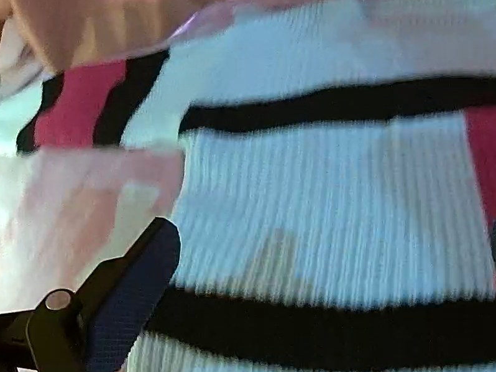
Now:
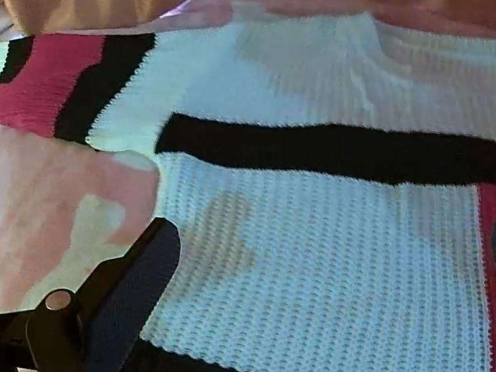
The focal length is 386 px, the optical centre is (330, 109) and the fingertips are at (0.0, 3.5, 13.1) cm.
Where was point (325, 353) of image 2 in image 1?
[334, 273]
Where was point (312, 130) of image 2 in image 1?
[311, 95]
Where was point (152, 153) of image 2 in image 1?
[176, 140]
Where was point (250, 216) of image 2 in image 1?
[262, 170]
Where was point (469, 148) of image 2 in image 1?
[455, 84]
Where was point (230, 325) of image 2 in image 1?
[250, 258]
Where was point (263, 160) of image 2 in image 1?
[271, 124]
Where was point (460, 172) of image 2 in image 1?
[450, 102]
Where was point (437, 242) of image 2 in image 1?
[432, 164]
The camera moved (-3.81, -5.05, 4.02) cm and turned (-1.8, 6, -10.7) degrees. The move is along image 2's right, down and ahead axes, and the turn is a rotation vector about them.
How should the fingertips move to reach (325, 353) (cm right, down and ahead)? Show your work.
In image 1: (334, 273)
Lens distortion: too large to triangulate
Depth ≈ 20.1 cm
Right of the camera ≈ -0.3 cm
Down from the camera ≈ 14.9 cm
Offset = (right, down, depth) - fingertips = (-0.3, 14.9, 20.1) - (0.0, 3.5, 13.1) = (-0.3, 11.4, 7.0) cm
Between the fingers? no
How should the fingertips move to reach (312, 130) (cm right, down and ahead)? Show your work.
In image 1: (311, 95)
Lens distortion: small
Without the rotation = (311, 95) rotated by (1.8, -6, 10.7) degrees = (274, 76)
Parallax in y = 76 - 130 = -54 px
Pixels from centre = 76 - 109 = -33 px
Depth = (focal length · move down - pixels from centre · move ahead) / parallax = (386 · (-5.05) - (-33) · 4.02) / (-54) = (-1949.3 - (-132.66)) / (-54) = -1816.64 / (-54) = 33.6 cm
Right of the camera = (x - centre x) · depth / focal length = (312 - 330) · 33.6 / 386 = -1.6 cm
Down from the camera = (y - centre y) · depth / focal length = (130 - 109) · 33.6 / 386 = 1.8 cm
Offset = (right, down, depth) - fingertips = (-1.6, 1.8, 33.6) - (0.0, 3.5, 13.1) = (-1.6, -1.7, 20.5) cm
Between the fingers? no
